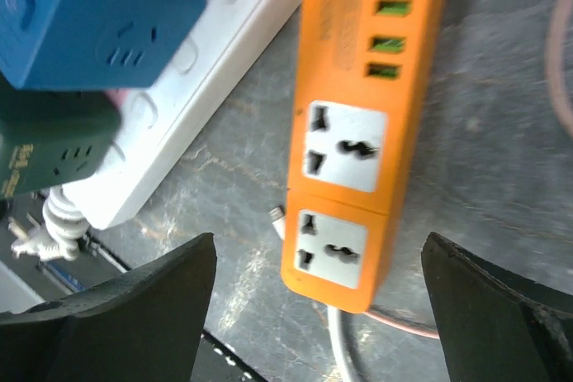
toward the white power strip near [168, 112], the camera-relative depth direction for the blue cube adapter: farther
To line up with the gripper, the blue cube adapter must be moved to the right in this image.
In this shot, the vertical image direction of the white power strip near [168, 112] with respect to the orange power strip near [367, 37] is down.
